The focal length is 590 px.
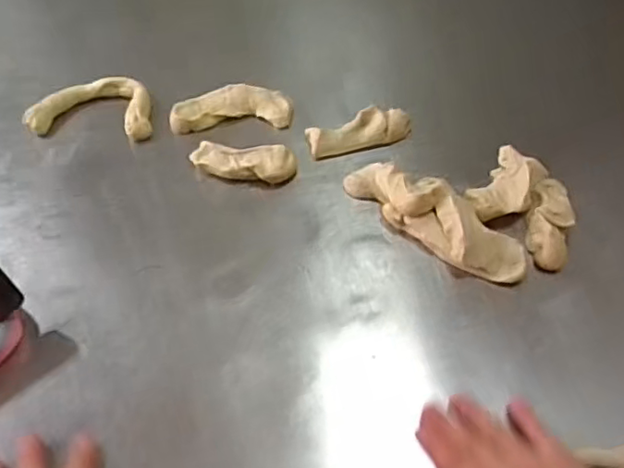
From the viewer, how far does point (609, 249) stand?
0.607 meters

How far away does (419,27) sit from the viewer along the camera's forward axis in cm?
241.3

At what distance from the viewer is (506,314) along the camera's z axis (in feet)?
1.884

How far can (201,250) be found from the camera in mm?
633

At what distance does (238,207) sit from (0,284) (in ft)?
0.798

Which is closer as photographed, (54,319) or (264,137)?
(54,319)

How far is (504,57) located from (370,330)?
2.032 meters

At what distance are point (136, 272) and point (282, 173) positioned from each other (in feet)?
0.618

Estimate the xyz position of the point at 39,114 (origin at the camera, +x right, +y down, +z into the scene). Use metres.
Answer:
(-0.332, -0.146, 0.736)

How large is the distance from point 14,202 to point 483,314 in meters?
0.526

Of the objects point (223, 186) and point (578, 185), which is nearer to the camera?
point (223, 186)

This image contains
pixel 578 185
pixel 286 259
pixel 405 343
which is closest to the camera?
pixel 405 343

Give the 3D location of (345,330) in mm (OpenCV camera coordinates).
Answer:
(32, 93, 569)

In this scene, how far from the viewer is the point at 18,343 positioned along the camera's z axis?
568 millimetres

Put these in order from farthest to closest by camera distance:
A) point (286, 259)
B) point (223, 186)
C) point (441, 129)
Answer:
point (441, 129) > point (223, 186) > point (286, 259)

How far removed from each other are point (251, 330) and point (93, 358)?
0.148 meters

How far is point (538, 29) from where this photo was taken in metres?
2.084

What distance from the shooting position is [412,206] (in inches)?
23.83

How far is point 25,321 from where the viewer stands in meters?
0.579

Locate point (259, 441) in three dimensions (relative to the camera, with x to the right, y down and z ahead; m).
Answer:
(-0.044, 0.176, 0.504)

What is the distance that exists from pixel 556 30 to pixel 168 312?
191.2cm

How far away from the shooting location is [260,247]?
62.8 centimetres

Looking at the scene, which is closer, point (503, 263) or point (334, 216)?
point (503, 263)
